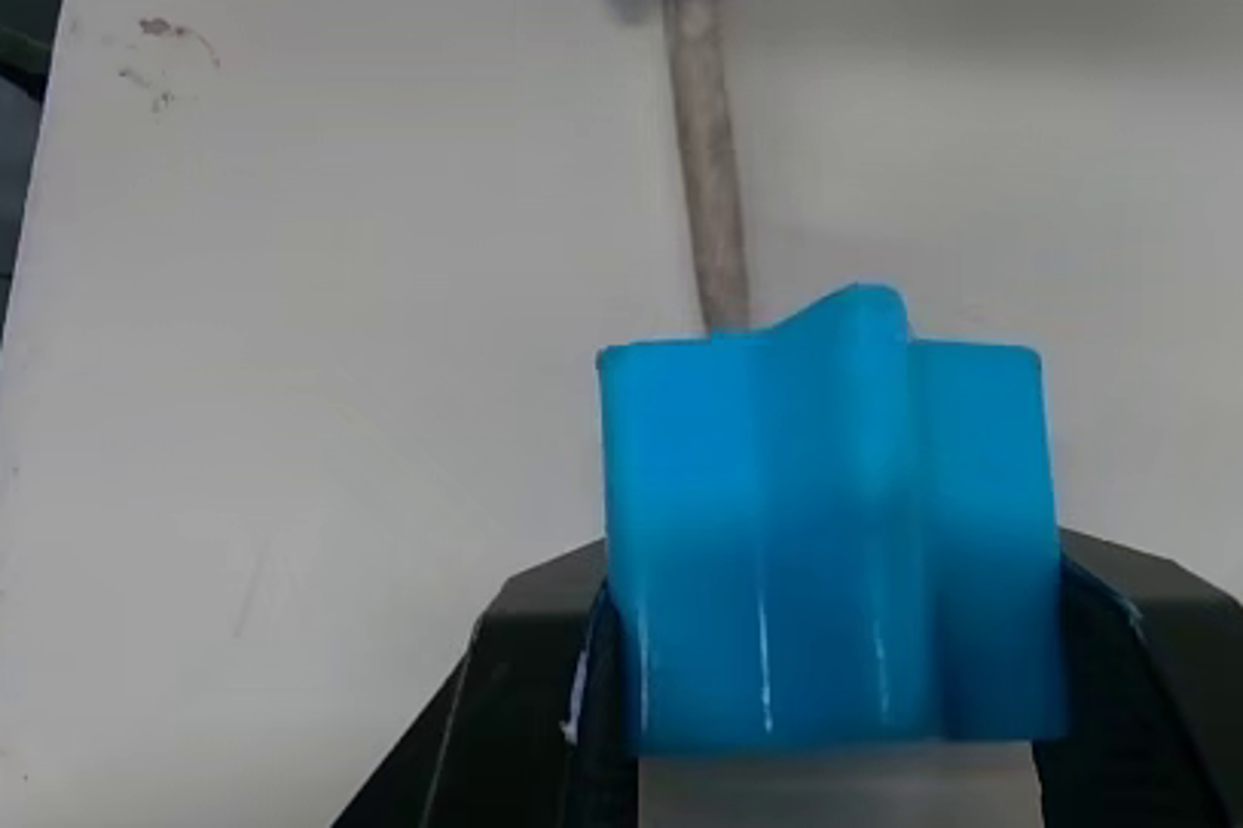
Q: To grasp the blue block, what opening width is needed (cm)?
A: 3.2 centimetres wide.
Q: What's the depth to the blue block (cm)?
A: 7.9 centimetres or so.
